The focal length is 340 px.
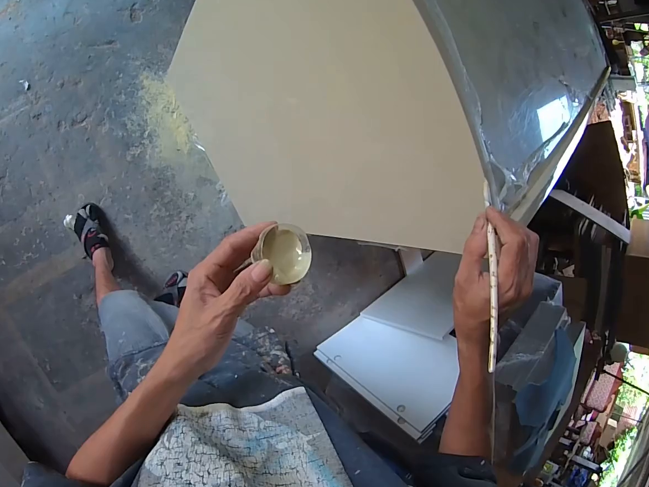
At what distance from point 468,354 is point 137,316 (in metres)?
0.613

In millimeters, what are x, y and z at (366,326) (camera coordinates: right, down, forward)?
(208, 391, 1585)

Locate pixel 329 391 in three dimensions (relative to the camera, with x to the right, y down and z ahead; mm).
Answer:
(42, 740, 1599)

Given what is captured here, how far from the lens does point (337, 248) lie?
158.6cm

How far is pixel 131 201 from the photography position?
108.8cm

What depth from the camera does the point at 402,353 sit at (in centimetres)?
140.3

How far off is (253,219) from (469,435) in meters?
1.180

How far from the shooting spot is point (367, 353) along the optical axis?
145.5 cm

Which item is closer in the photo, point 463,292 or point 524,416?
point 463,292

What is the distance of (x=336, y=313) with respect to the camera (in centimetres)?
162.7

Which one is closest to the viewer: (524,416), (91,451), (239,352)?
(91,451)

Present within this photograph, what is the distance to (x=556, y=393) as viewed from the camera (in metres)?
0.999

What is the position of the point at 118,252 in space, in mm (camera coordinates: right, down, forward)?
(-741, 25, 1065)

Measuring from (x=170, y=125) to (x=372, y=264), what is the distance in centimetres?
111.5

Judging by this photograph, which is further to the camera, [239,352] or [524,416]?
[524,416]

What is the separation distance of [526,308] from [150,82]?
6.179 ft

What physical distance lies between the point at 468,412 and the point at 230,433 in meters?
0.265

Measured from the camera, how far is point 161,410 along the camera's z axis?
0.278 m

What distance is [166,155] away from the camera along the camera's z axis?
3.773ft

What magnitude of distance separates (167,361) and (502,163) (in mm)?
434

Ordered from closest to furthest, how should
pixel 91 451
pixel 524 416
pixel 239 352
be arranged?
1. pixel 91 451
2. pixel 239 352
3. pixel 524 416

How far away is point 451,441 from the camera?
34.9 centimetres
